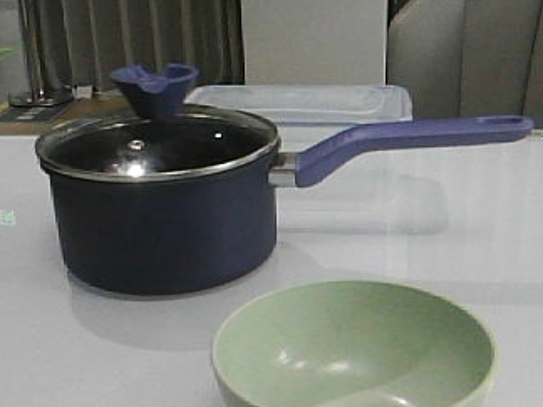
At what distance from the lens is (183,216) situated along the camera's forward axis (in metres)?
0.544

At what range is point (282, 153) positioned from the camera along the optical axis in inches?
24.16

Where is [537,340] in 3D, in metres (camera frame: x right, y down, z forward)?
(0.163, 0.084, 0.502)

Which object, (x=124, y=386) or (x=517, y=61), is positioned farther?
(x=517, y=61)

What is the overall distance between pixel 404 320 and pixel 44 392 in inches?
8.16

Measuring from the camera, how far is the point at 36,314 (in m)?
0.552

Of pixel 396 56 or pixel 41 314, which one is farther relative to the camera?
pixel 396 56

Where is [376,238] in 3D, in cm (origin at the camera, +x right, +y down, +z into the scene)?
(8.3, 2.8, 65.2)

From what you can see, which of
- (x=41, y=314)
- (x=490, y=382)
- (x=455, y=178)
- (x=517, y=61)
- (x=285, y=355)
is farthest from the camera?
(x=517, y=61)

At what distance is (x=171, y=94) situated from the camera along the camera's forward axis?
1.901ft

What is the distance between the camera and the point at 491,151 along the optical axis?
84.0 cm

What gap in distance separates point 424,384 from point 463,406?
0.089m

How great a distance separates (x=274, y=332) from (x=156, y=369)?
3.33 inches

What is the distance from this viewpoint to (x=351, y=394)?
0.448 metres

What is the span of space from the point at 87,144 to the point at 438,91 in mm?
1107

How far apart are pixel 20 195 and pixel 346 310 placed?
416mm

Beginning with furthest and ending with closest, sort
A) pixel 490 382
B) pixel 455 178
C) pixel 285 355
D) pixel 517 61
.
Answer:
pixel 517 61
pixel 455 178
pixel 285 355
pixel 490 382

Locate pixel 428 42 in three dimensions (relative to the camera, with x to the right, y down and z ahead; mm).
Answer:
(296, -302, 1581)

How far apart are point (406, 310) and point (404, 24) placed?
1.212 meters

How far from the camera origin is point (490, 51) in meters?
1.594

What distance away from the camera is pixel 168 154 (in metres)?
0.610

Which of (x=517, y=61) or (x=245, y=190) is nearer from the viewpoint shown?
(x=245, y=190)

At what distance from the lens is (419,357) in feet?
1.443
